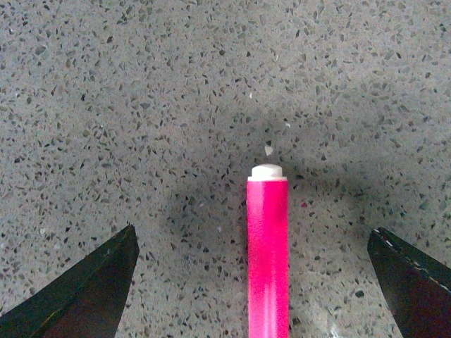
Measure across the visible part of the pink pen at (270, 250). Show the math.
Actual size ≈ 1.4 cm
Edge pixels: (248, 251), (288, 250)
Size in pixels = √((288 - 248)² + (251 - 250)²) = 40 px
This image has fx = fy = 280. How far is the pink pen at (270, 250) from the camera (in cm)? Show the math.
Distance = focal length × actual size / size in pixels = 280 × 1.4 / 40 = 9.8 cm
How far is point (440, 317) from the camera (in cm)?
7.0
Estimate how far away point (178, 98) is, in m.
0.114
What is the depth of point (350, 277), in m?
0.108
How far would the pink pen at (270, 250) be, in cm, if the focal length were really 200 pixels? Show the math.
Distance = focal length × actual size / size in pixels = 200 × 1.4 / 40 = 7.0 cm
